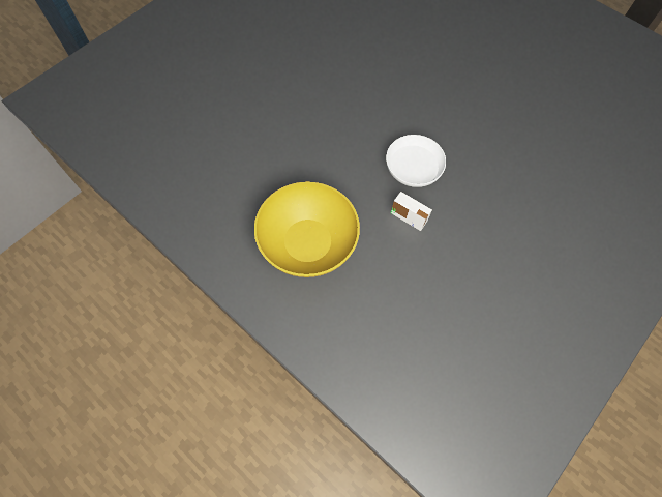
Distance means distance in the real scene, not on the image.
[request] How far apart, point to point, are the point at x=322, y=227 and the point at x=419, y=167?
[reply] ~21 centimeters
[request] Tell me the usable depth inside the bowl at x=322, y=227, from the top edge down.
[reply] ~5 centimeters
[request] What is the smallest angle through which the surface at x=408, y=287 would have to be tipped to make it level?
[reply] ~0 degrees
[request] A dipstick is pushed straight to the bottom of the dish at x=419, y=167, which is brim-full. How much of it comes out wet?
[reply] ~2 centimeters
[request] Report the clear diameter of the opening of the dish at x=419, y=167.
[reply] ~10 centimeters
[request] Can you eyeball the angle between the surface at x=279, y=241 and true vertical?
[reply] ~55 degrees
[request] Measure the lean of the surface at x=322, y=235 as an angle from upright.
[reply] ~90 degrees
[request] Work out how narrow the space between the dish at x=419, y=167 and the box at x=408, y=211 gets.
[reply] ~3 centimeters
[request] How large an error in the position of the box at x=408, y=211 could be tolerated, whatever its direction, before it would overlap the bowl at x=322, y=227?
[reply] ~7 centimeters
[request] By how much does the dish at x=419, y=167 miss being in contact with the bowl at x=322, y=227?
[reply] ~11 centimeters
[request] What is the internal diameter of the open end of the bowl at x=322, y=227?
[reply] ~15 centimeters
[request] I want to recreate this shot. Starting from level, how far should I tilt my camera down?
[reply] ~66 degrees
